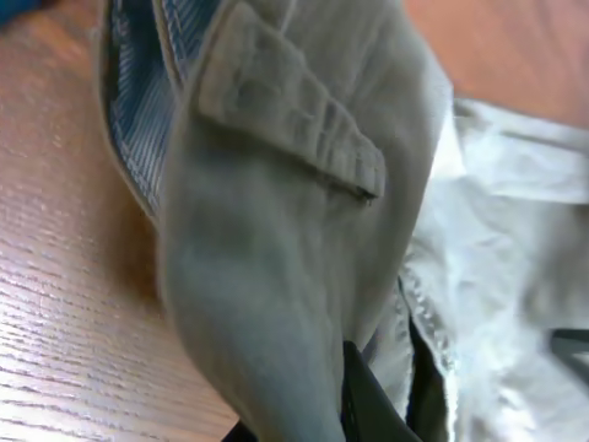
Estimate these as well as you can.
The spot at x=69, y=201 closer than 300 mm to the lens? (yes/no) yes
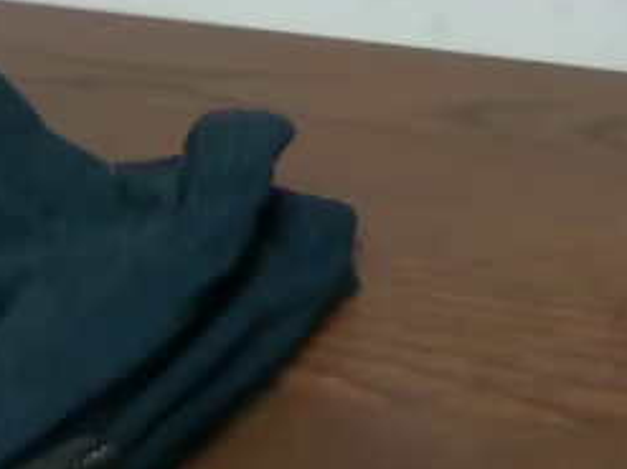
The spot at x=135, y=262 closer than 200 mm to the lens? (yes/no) no
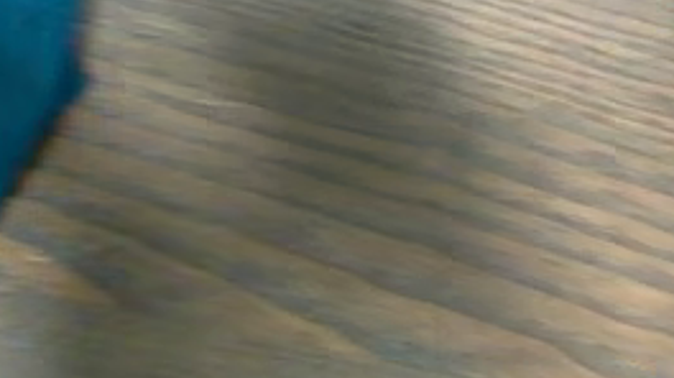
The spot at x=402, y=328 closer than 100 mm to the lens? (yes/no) no
